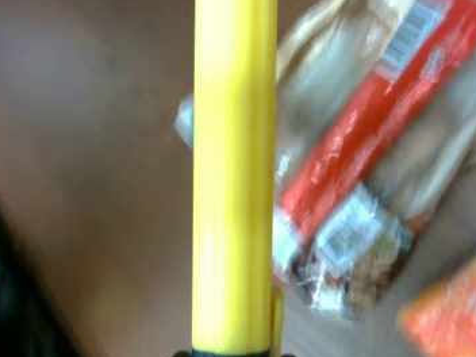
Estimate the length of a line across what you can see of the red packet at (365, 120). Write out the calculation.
Real size ≈ 2.7 cm
Opposite edges: (345, 106), (394, 141)
Size in the image = √((394 - 345)² + (141 - 106)²) = 60 px
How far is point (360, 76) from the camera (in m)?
0.201
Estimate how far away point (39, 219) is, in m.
0.395
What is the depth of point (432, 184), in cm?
19.3
